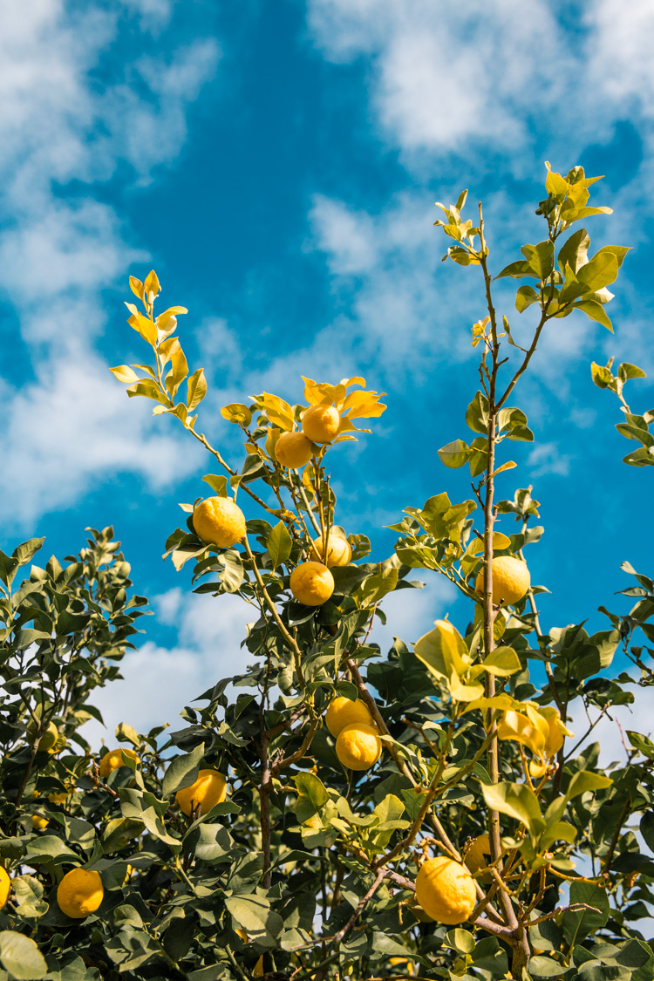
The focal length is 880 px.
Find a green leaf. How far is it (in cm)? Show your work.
Position in the image: (514, 803)
Endpoints: (482, 784), (543, 823)
Span in pixels = sqrt((543 - 482)^2 + (823 - 784)^2) = 72 px
Physical span ≈ 6.6 cm
Distance from the camera = focal length * physical span / span in pixels = 880 * 6.6 / 72 = 80.7 cm
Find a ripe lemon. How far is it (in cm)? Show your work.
Position in the image: (446, 889)
Endpoints: (430, 858), (462, 923)
Span in pixels = sqrt((462 - 430)^2 + (923 - 858)^2) = 72 px
Physical span ≈ 7.8 cm
Distance from the camera = focal length * physical span / span in pixels = 880 * 7.8 / 72 = 95.3 cm
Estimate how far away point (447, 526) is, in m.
1.28
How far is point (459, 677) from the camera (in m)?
0.87
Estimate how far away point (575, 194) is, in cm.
117.4
